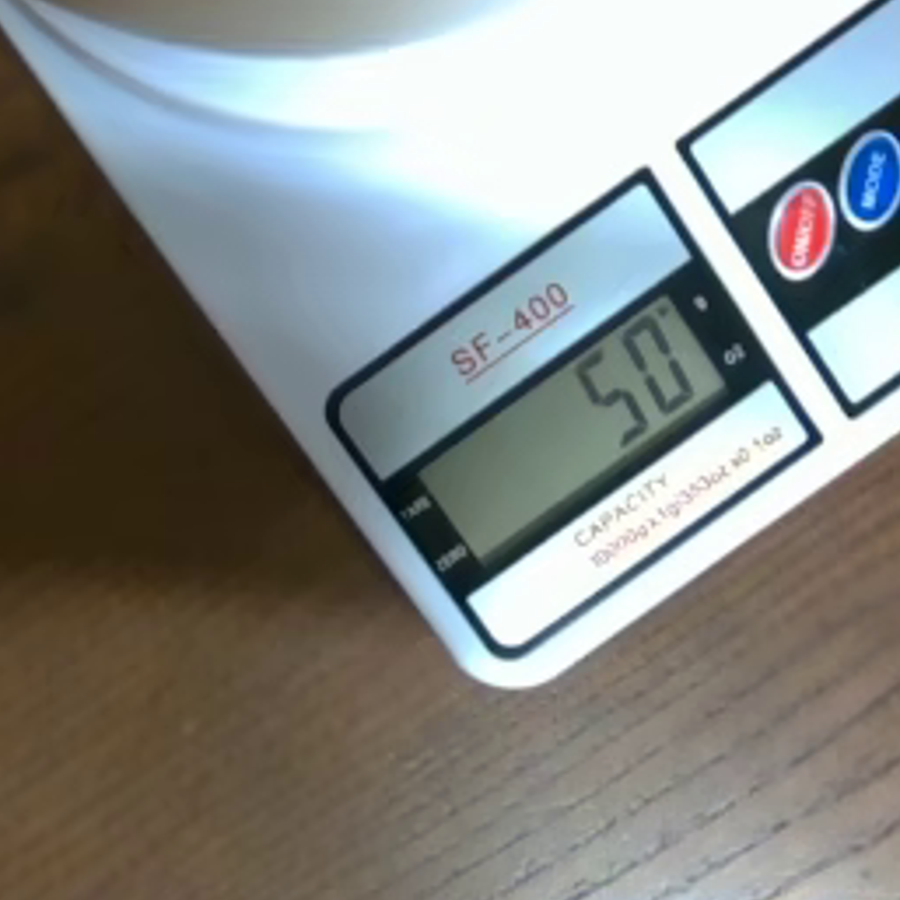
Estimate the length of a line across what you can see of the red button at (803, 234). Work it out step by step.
True size ≈ 1.6 cm
Endpoints: (803, 183), (803, 278)
Size in the image = 278 − 183 = 95 px
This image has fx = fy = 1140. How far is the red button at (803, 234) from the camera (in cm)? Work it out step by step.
Depth = focal length × true size ÷ size in the image = 1140 × 1.6 ÷ 95 = 19.2 cm
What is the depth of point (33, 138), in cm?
21.2
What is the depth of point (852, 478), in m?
0.212
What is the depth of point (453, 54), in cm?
17.7
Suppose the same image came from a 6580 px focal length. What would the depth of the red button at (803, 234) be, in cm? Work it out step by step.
Depth = focal length × true size ÷ size in the image = 6580 × 1.6 ÷ 95 = 110.8 cm
